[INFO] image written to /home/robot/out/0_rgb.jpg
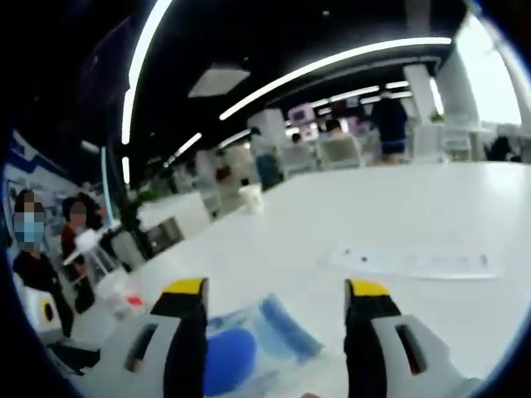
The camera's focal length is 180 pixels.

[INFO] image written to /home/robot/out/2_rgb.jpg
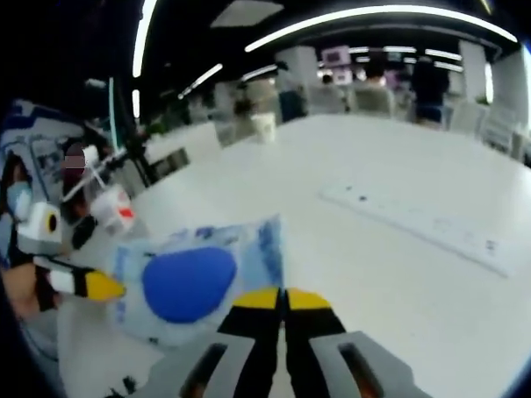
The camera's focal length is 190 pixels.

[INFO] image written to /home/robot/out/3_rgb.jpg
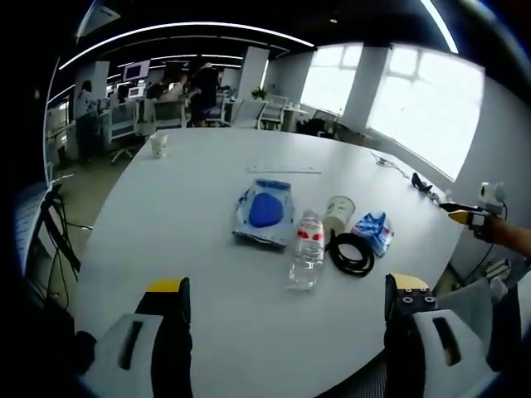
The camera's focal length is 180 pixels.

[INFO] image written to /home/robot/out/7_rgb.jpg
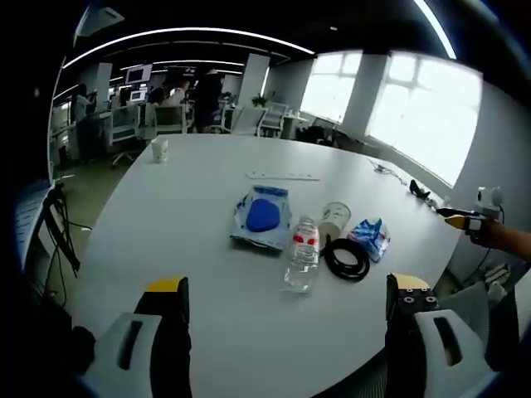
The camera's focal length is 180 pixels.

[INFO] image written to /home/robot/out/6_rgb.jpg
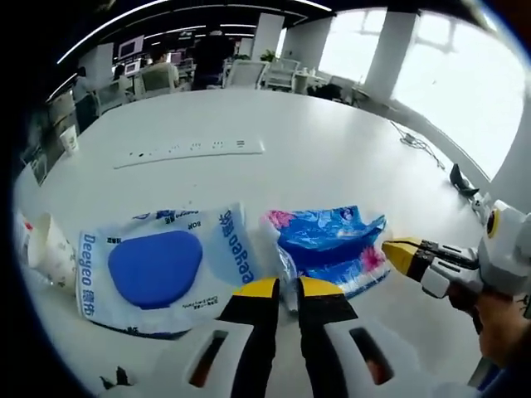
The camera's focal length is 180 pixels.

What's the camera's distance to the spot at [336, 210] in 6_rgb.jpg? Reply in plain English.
Somewhere near 0.21 metres.
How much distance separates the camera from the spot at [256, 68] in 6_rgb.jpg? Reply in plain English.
Roughly 1.46 metres.
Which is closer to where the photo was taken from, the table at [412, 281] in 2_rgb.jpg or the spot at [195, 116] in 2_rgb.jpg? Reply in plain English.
The table at [412, 281] in 2_rgb.jpg is closer to the camera.
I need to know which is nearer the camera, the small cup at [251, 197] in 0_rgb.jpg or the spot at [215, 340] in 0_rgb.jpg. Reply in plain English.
Looks like the spot at [215, 340] in 0_rgb.jpg.
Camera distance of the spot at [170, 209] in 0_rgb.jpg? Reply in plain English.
I'd say 1.58 metres.
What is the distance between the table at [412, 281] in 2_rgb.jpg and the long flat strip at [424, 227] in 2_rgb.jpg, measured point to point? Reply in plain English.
It's about 0.08 metres.
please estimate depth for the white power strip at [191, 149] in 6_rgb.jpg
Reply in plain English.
Roughly 0.27 metres.
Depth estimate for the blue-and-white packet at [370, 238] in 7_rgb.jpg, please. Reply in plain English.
I'd estimate 0.39 metres.
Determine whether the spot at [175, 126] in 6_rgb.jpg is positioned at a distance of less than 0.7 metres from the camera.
Yes.
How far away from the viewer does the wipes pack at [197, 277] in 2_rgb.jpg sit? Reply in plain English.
About 0.15 metres.
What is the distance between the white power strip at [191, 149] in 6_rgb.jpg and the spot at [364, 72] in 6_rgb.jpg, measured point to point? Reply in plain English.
3.25 metres or so.
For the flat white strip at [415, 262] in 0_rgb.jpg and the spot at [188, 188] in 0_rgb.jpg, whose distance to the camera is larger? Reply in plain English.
Farther: the spot at [188, 188] in 0_rgb.jpg
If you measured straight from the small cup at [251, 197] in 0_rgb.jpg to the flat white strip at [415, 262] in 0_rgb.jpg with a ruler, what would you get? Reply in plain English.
They're about 0.47 metres apart.
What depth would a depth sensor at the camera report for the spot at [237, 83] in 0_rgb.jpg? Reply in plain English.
About 2.87 metres.
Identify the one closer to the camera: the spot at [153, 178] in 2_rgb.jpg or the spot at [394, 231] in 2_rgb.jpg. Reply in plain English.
Closer: the spot at [394, 231] in 2_rgb.jpg
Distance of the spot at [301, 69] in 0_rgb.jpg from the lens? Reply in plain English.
2.95 metres, roughly.
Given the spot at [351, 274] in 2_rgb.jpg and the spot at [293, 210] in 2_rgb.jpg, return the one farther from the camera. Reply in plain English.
The spot at [293, 210] in 2_rgb.jpg is farther.
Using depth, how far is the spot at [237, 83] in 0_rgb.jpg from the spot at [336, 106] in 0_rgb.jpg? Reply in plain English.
They're about 1.95 metres apart.
